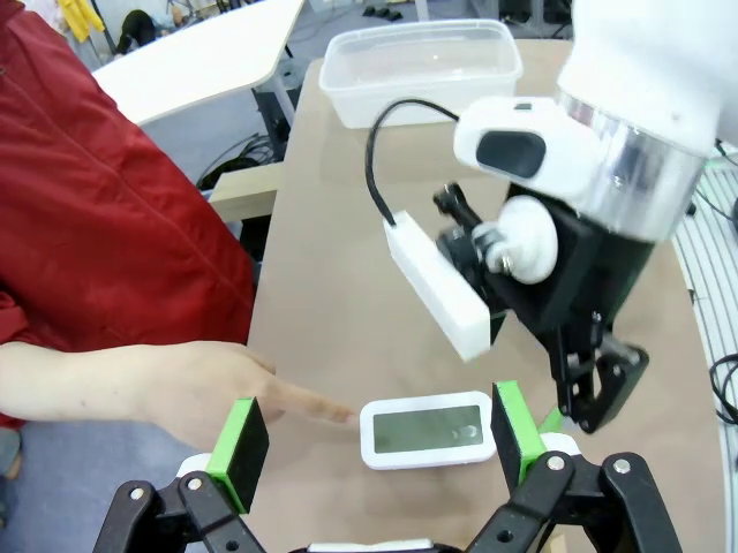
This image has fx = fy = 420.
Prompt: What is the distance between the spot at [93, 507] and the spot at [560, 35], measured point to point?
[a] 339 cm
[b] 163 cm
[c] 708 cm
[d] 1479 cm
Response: [a]

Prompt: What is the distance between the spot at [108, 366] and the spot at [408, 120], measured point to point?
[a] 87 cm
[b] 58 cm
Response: [b]

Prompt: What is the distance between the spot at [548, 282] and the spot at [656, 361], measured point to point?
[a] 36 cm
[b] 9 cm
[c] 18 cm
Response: [a]

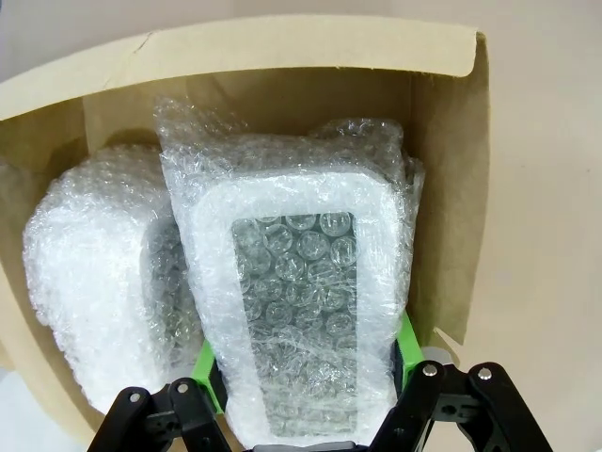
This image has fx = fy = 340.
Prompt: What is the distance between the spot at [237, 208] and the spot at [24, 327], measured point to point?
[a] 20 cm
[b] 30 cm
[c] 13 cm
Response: [c]

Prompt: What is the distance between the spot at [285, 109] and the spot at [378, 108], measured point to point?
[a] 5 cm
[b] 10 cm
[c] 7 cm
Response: [a]

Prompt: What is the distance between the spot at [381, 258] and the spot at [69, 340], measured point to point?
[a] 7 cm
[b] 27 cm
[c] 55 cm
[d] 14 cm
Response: [d]

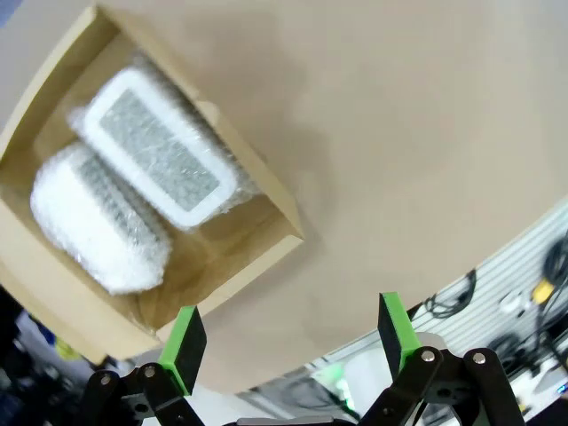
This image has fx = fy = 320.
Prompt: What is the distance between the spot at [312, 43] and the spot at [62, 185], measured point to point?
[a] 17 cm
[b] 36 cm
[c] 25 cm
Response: [c]

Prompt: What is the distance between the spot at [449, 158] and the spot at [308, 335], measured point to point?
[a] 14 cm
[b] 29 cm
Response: [b]

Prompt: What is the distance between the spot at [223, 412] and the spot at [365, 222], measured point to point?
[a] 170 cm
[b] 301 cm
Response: [a]

